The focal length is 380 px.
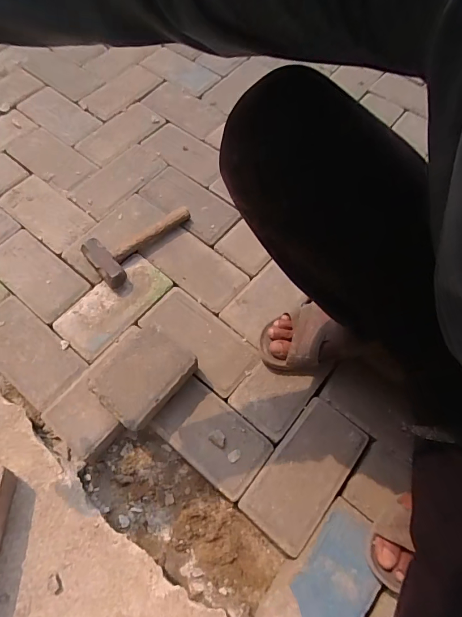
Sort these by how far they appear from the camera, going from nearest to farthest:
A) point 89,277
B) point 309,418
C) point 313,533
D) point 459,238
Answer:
point 459,238, point 313,533, point 309,418, point 89,277

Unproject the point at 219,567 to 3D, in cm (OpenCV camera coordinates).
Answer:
(-1.7, 37.5, 55.4)

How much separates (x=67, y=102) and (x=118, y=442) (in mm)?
765

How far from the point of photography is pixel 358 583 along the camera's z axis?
0.517 metres

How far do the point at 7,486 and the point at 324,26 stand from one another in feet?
1.995

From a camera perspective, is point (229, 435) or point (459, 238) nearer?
point (459, 238)

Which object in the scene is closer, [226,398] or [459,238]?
[459,238]

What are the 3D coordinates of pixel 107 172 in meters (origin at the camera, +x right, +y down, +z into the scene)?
(-0.264, -0.290, 0.789)

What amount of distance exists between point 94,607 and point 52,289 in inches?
18.74

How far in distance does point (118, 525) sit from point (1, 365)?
1.025 feet

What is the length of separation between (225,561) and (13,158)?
33.69 inches

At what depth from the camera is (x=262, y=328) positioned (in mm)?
670

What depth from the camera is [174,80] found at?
3.011ft

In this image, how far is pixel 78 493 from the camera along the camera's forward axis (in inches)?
21.06

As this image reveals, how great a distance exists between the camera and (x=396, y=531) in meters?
0.514

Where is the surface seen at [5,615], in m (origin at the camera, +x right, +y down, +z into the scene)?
(-0.278, 0.376, 0.461)

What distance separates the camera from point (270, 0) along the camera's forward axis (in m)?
0.234

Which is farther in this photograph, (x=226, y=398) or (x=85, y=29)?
(x=226, y=398)

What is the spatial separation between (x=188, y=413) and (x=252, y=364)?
134 mm

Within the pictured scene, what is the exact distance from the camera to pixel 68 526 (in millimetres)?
518

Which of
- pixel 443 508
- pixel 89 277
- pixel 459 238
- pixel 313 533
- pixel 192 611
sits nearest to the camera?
pixel 459 238

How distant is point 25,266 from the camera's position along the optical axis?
685 mm

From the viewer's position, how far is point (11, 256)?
2.273ft
